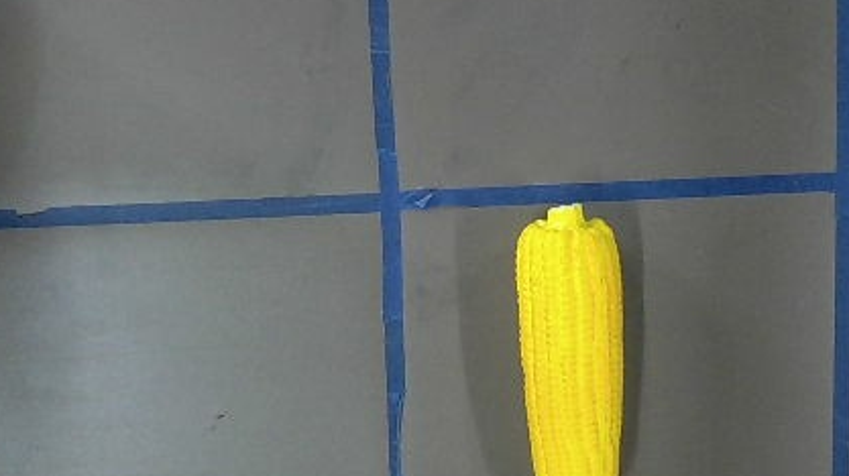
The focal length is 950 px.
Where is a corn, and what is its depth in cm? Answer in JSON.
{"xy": [567, 255], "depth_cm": 44.7}
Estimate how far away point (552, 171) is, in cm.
48.3
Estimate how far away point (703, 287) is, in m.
0.492
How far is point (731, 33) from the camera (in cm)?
47.7
